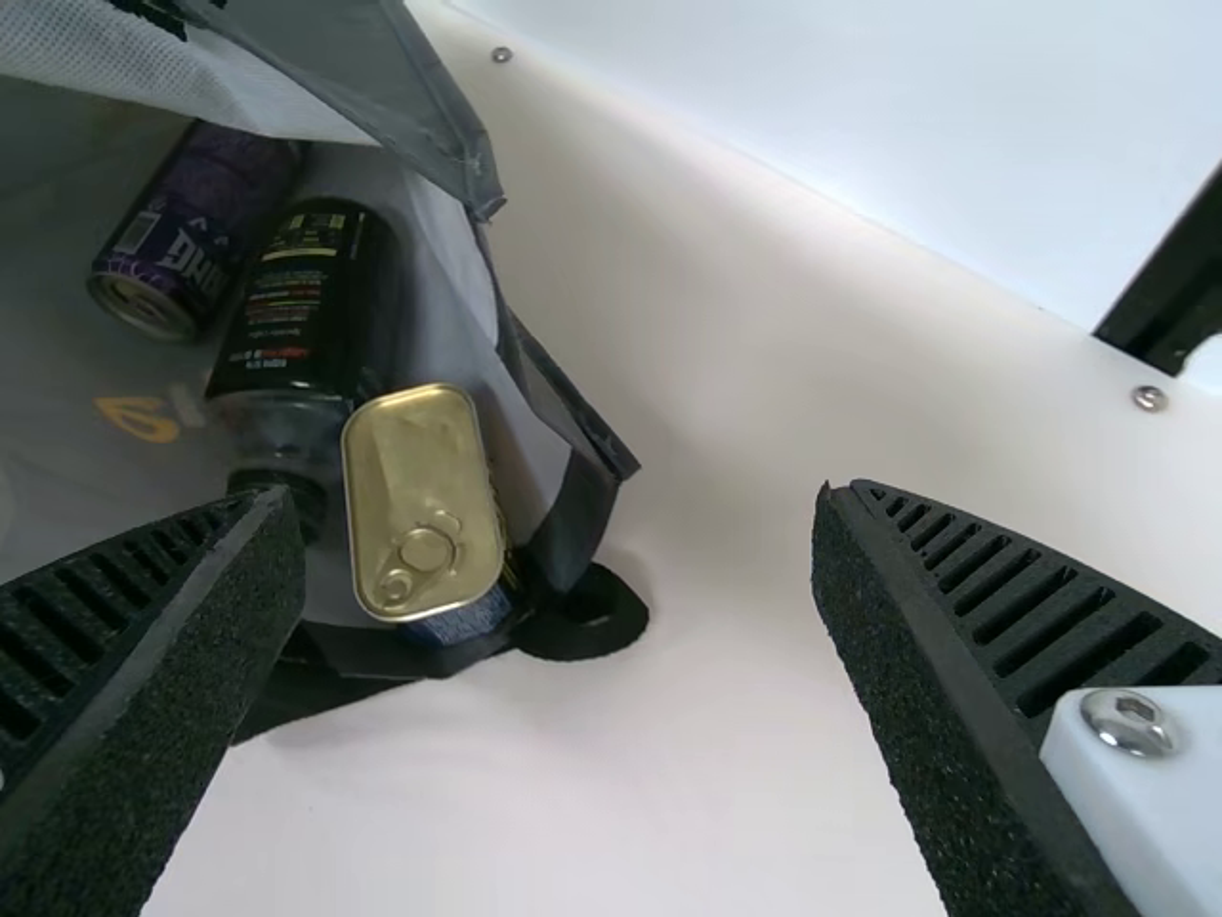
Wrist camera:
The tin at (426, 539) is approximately 5.6 cm in width.
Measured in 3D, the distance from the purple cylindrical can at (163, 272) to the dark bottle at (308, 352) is 11.0 cm.
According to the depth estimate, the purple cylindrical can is 35.7 cm from the camera.
